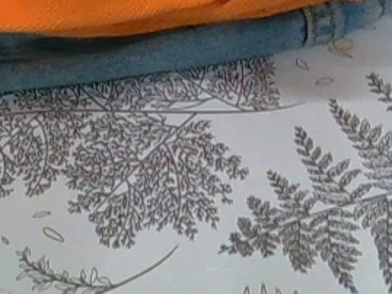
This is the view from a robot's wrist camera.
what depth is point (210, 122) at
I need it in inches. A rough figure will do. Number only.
8

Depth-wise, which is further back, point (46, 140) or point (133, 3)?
point (46, 140)

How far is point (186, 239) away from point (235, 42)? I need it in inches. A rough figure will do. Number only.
3

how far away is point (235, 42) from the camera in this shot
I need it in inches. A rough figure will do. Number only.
8

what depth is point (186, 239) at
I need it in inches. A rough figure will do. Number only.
7

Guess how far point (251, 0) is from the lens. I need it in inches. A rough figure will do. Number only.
7

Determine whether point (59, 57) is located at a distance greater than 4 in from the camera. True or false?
True.

